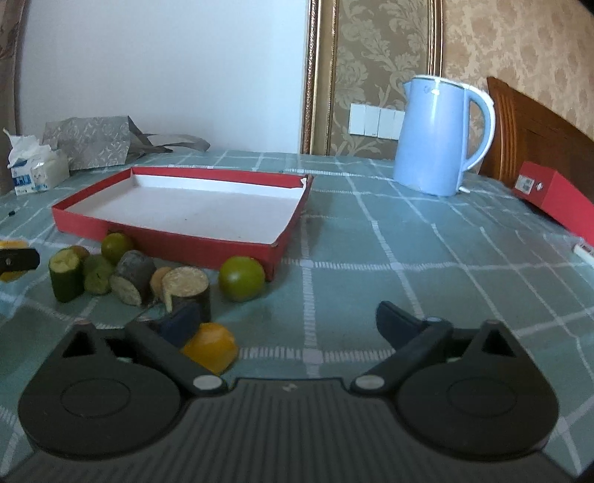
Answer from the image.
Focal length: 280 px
Question: If the blue kettle tows the green round fruit at <240, 274> behind it, which way is the pair heading in the image, right or left?
[A] left
[B] right
Answer: [B] right

Question: Starting at the camera, which would the arm touch after the shorter straight move, the green round fruit at <240, 274> or the blue kettle?
[A] the green round fruit
[B] the blue kettle
Answer: [A] the green round fruit

Question: Would the green round fruit at <240, 274> need a longer hook than the blue kettle to pull it in to the camera?
[A] yes
[B] no
Answer: [B] no

Question: From the viewpoint of someone facing the lens, which side is the green round fruit at <240, 274> on when compared to the blue kettle, left or right?
[A] left
[B] right
Answer: [B] right

Question: If a scanner read this picture from top to bottom, which of the green round fruit at <240, 274> or the blue kettle would get scanned first?
[A] the green round fruit
[B] the blue kettle
Answer: [B] the blue kettle

